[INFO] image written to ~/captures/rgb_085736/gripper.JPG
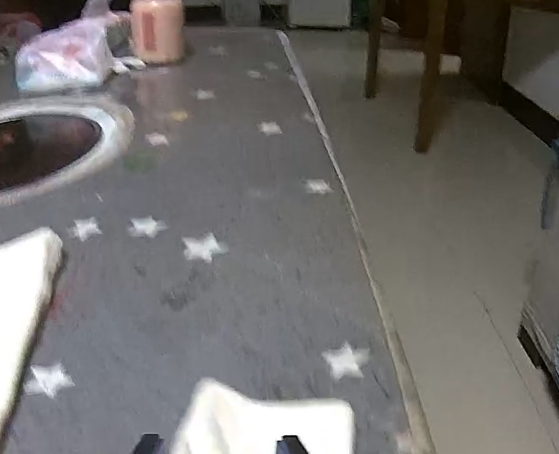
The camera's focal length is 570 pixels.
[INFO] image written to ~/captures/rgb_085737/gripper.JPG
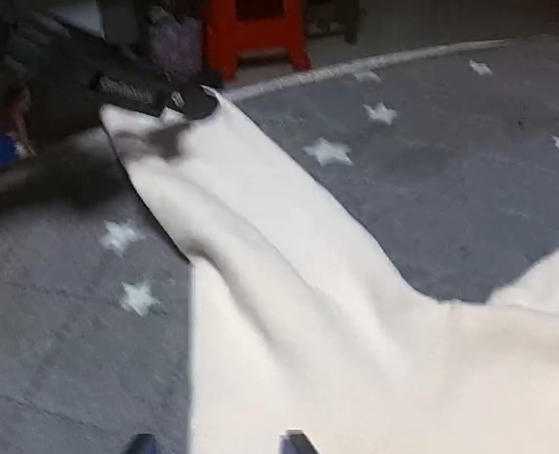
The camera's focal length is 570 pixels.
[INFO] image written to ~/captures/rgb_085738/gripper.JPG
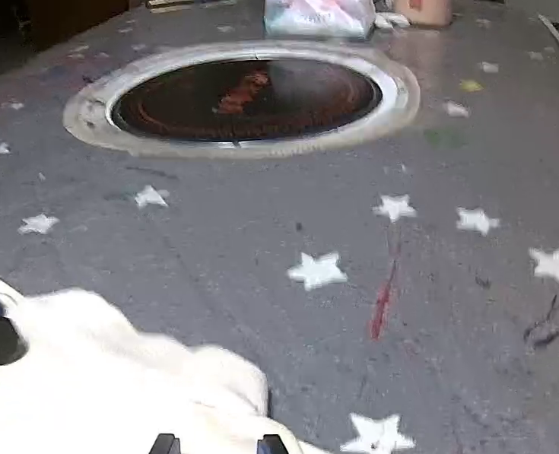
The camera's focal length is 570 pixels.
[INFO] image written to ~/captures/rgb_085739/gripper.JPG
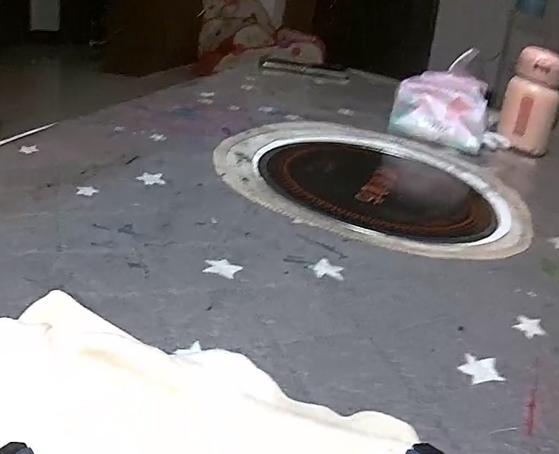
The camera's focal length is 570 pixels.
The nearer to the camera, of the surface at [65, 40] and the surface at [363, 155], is the surface at [363, 155].
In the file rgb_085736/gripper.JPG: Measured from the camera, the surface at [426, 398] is 1.14 m away.
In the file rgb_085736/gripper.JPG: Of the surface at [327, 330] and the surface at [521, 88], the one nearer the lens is the surface at [327, 330].
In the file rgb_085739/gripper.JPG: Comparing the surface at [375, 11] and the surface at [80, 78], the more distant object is the surface at [375, 11].
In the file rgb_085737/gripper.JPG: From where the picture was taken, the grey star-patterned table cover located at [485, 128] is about 0.35 m away.
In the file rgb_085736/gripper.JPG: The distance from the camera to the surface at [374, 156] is 2.25 m.
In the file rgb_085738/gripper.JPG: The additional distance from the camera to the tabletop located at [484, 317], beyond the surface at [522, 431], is 0.05 m.
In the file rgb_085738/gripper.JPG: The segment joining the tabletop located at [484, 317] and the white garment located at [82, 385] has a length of 0.17 m.
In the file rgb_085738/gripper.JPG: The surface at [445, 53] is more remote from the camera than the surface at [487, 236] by 0.31 m.
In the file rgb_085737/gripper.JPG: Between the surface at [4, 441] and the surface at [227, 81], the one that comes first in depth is the surface at [4, 441].
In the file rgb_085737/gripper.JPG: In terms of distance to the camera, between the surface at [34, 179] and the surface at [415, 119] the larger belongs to the surface at [415, 119].
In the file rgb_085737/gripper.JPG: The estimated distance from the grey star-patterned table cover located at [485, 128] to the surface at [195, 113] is 0.19 m.
